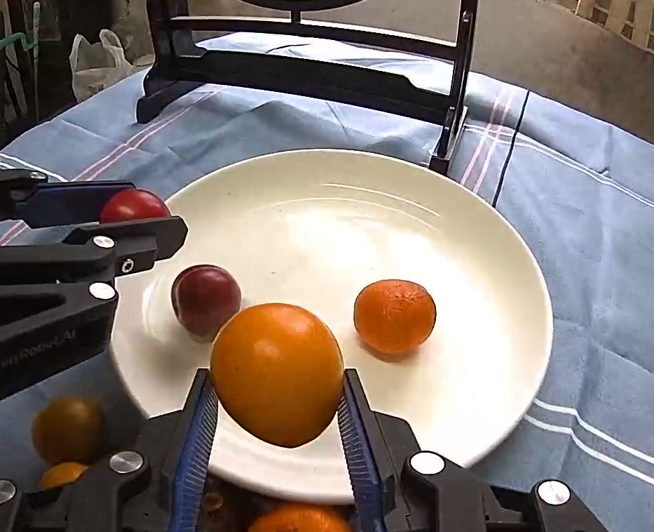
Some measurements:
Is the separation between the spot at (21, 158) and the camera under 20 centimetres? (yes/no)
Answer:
No.
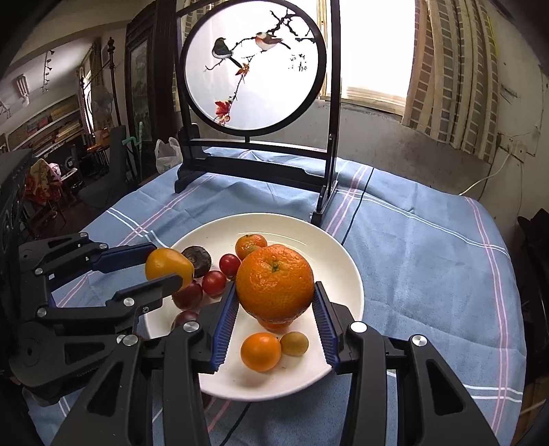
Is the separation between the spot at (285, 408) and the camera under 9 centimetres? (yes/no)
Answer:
No.
